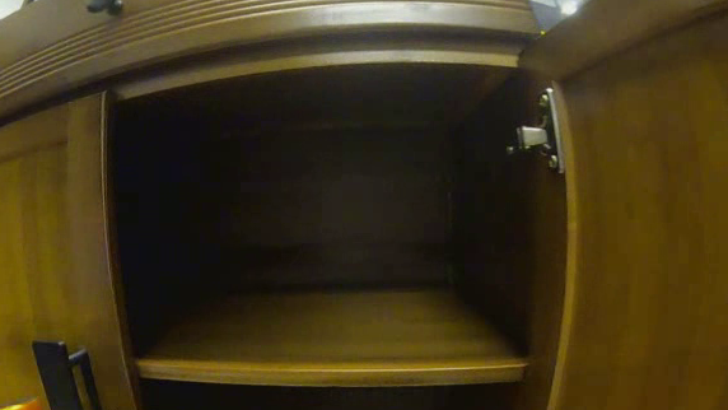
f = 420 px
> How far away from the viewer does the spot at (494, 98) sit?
33.1 cm
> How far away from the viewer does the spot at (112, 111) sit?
24.3 cm
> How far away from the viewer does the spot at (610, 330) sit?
17.5 cm
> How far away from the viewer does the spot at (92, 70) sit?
24.0 cm
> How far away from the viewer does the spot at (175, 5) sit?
24.2 cm
